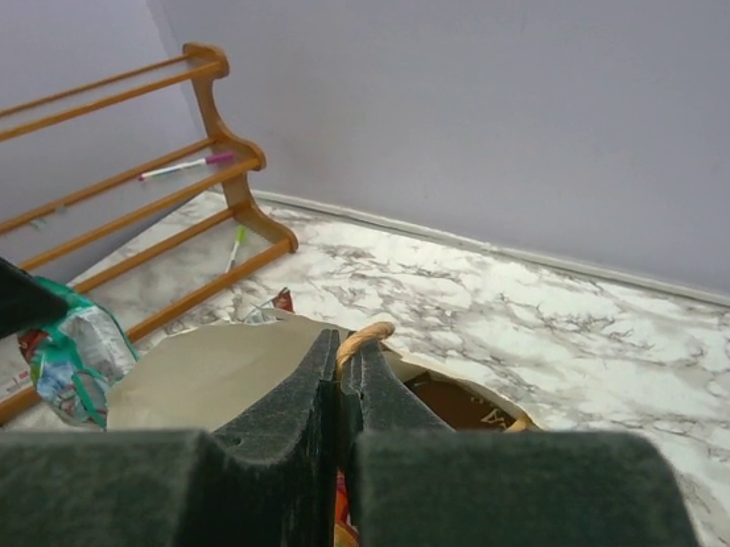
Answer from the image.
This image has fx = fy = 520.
- Looking at this photo, is the spot at pixel column 638, row 297 farther from the camera than the spot at pixel column 350, row 378? (Y/N)
- Y
- Looking at this photo, what's the depth of the spot at pixel column 104, row 374? Use centimetres. Answer in a sentence.
- The estimated depth of the spot at pixel column 104, row 374 from the camera is 39.2 cm.
- What's the distance from my viewpoint to the spot at pixel column 38, row 3? Use centimetres. Answer in a sentence.
- The depth of the spot at pixel column 38, row 3 is 74.0 cm.
- So how far away from us is the spot at pixel column 722, row 364 in this picture? Use centimetres. Answer in a sentence.
- The spot at pixel column 722, row 364 lies at roughly 58.7 cm from the camera.
- what is distance between the spot at pixel column 209, row 256 and the spot at pixel column 722, row 364
Use centimetres. Answer in a sentence.
- The estimated distance from the spot at pixel column 722, row 364 to the spot at pixel column 209, row 256 is 73.2 cm.
- Which one is more distant from the lens: the spot at pixel column 656, row 137 or the spot at pixel column 209, row 256? Answer in a sentence.
- Of the spot at pixel column 656, row 137 and the spot at pixel column 209, row 256, the more distant from the viewpoint is the spot at pixel column 209, row 256.
- What's the length of the vector from the spot at pixel column 38, row 3 to the spot at pixel column 638, row 297? Use centimetres. Answer in a sentence.
- Measured point to point, the spot at pixel column 38, row 3 and the spot at pixel column 638, row 297 are 93.3 cm apart.
- Between the spot at pixel column 350, row 378 and the spot at pixel column 656, row 137, what's the distance? Use centimetres. Answer in a sentence.
- Taking depth into account, the spot at pixel column 350, row 378 and the spot at pixel column 656, row 137 are 64.8 cm apart.
